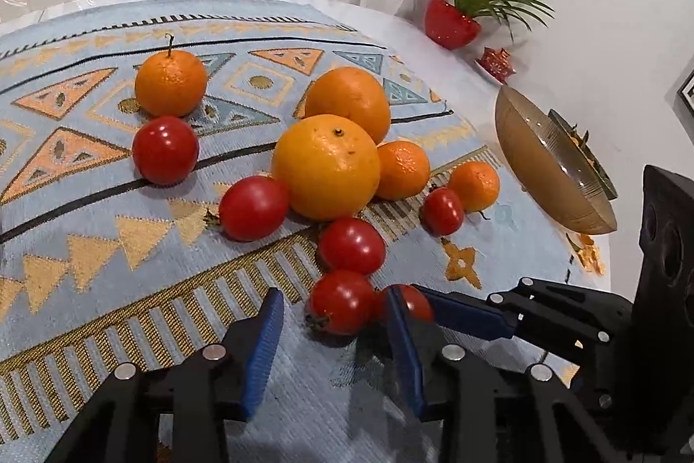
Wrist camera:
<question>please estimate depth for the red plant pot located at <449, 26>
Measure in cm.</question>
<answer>approx. 62.1 cm</answer>
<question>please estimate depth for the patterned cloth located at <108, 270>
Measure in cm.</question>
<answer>approx. 10.2 cm</answer>
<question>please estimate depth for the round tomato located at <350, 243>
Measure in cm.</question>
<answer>approx. 13.8 cm</answer>
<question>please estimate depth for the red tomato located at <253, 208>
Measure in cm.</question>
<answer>approx. 12.5 cm</answer>
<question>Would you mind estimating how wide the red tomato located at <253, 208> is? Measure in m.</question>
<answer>approx. 0.031 m</answer>
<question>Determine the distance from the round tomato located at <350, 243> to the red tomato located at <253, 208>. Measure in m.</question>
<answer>approx. 0.046 m</answer>
